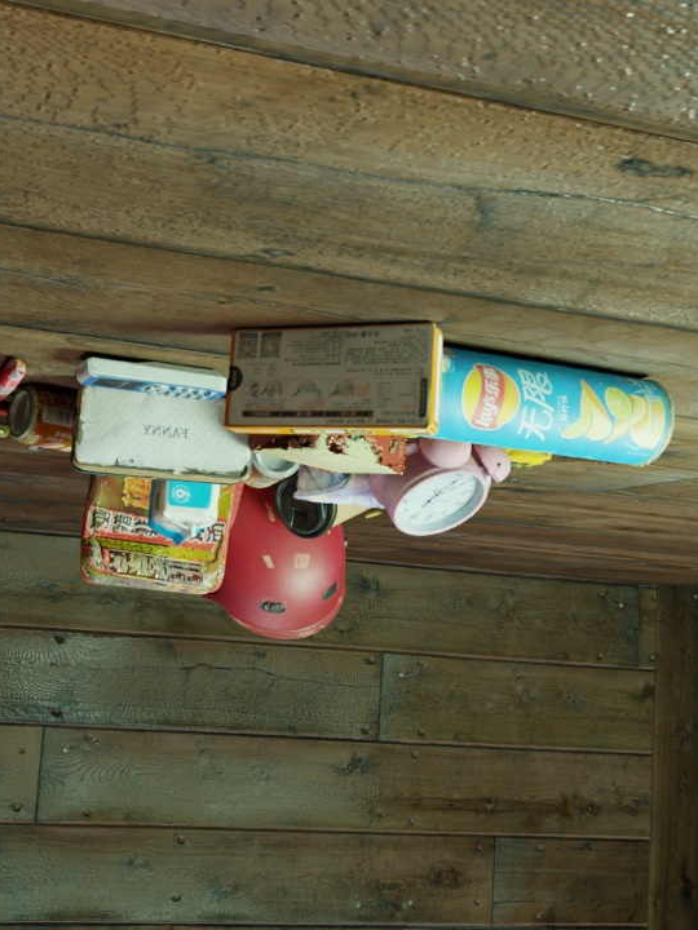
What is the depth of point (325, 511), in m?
1.387
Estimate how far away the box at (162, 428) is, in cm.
111.3
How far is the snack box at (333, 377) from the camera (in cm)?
84.4
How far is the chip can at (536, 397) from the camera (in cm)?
89.4
